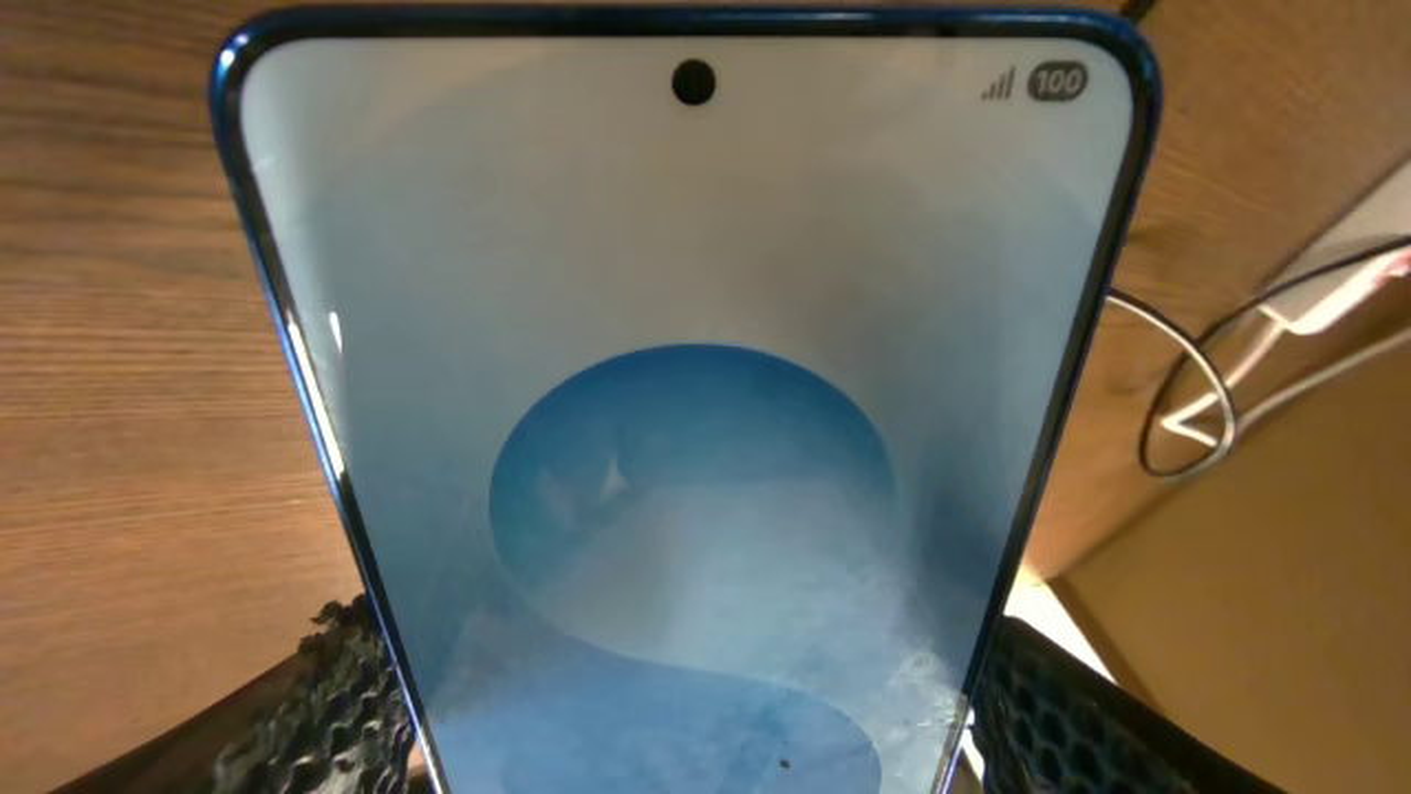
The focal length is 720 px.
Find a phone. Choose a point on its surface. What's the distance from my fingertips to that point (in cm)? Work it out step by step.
Where the fingertips would meet: at (699, 651), depth ≈ 9.5 cm
Phone: at (688, 250), depth ≈ 6.9 cm
Forward = object depth − fingertip depth = 6.9 − 9.5 = -2.6 cm
Right of the fingertips ≈ -0.1 cm
Down from the fingertips ≈ -4.8 cm
Straight-line distance = √(forward² + right² + down²) = √((-2.6)² + (-0.1)² + (-4.8)²) = 5.5 cm
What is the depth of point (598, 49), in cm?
6.1
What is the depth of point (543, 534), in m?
0.085
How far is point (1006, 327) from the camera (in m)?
0.073
